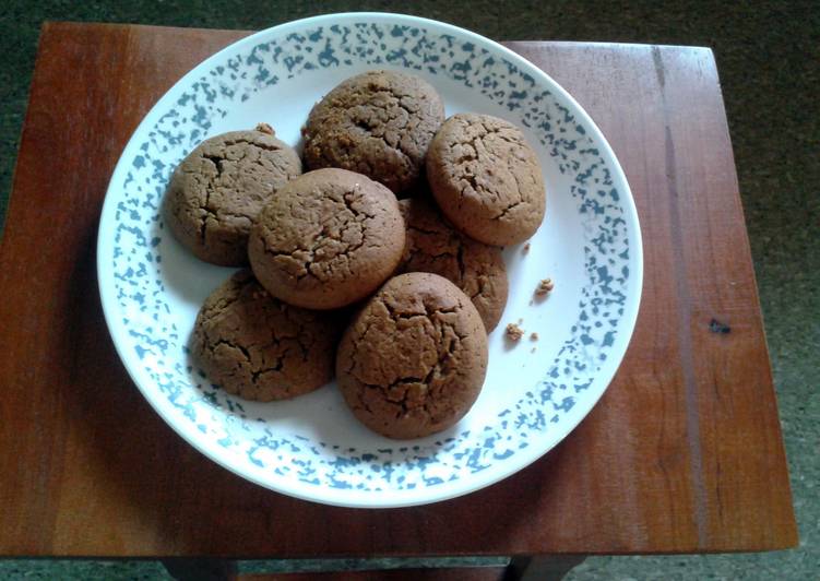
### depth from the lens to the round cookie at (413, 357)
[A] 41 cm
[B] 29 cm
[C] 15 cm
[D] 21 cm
[A] 41 cm

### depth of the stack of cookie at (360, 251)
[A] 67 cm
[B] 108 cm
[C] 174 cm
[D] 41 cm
[D] 41 cm

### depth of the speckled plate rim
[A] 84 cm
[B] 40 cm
[B] 40 cm

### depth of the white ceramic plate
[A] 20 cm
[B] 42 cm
[B] 42 cm

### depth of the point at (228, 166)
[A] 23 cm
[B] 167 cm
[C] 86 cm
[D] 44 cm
[D] 44 cm

